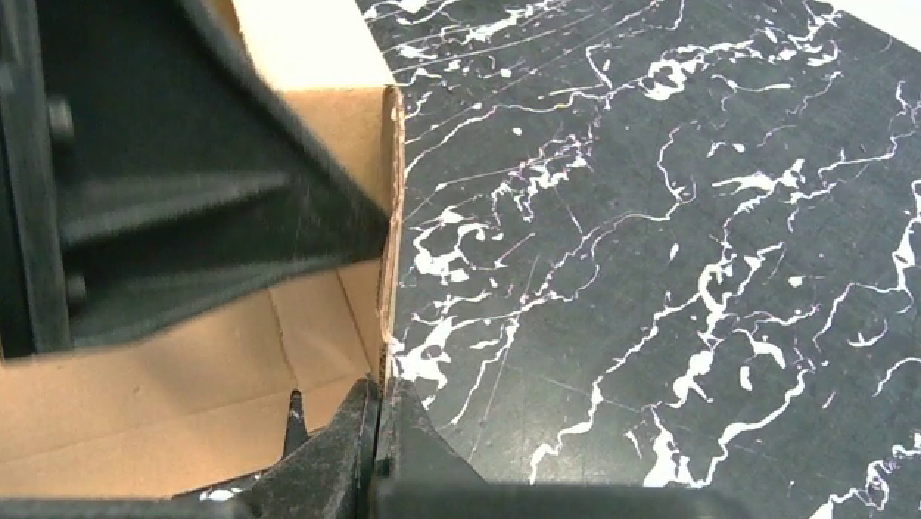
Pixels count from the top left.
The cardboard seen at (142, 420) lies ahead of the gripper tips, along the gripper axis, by 0.04 m.
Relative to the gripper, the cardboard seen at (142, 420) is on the left.
